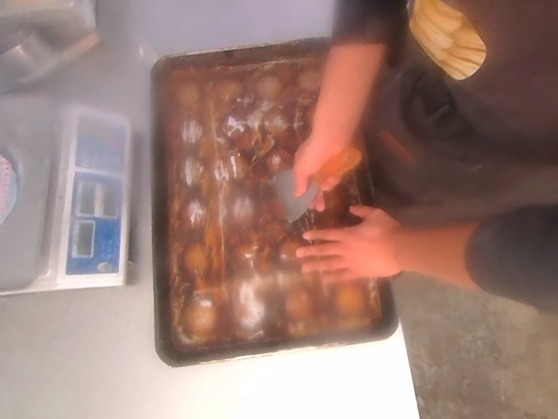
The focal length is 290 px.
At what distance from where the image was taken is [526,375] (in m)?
1.31

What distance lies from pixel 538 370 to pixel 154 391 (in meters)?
1.69

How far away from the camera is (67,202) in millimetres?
486

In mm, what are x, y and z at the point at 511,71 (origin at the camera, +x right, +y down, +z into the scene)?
(158, -94, 195)

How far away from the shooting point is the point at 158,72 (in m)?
0.61

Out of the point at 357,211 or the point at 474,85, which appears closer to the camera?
the point at 474,85

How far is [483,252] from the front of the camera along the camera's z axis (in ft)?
0.85

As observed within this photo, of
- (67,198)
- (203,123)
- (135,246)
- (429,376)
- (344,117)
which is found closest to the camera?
(344,117)

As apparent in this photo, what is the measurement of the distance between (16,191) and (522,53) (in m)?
0.67

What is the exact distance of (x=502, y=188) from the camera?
0.37 metres

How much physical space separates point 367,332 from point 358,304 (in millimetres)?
56

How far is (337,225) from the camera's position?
0.56 m

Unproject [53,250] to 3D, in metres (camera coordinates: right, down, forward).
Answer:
(-0.360, 0.065, 0.457)

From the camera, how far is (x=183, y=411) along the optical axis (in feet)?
1.67

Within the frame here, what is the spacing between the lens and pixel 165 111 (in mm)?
627

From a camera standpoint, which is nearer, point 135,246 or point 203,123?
point 135,246

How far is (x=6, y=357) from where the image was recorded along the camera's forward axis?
0.48 m

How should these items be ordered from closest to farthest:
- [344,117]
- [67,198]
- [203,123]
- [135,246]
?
[344,117] < [67,198] < [135,246] < [203,123]

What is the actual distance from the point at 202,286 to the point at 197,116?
36.3cm

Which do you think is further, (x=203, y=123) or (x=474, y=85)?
(x=203, y=123)

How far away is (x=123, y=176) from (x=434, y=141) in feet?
1.77

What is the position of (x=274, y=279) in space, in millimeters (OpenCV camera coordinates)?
(-9, 131, 536)

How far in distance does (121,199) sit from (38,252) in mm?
151
